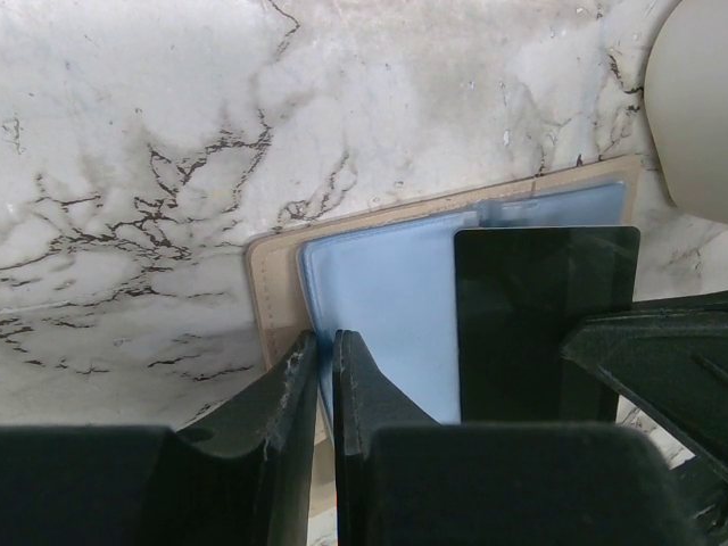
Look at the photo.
Prompt: Depth estimate for pixel [17, 344], please.
Response: 11.6 centimetres.

Prompt: Where along the depth axis is pixel [414, 69], counting from the camera?
Response: 14.1 centimetres.

Prompt: Tell me the distance between pixel [414, 69] and pixel [239, 68].
Response: 5.1 centimetres.

Prompt: what is distance of pixel [502, 22] to the camera
Response: 15.0 centimetres.

Prompt: How far does pixel [446, 373] lie from the point of view of this shot?
Response: 18.2 centimetres.

Prompt: Distance from pixel [17, 344] to pixel [527, 114]?
Response: 16.3 centimetres.

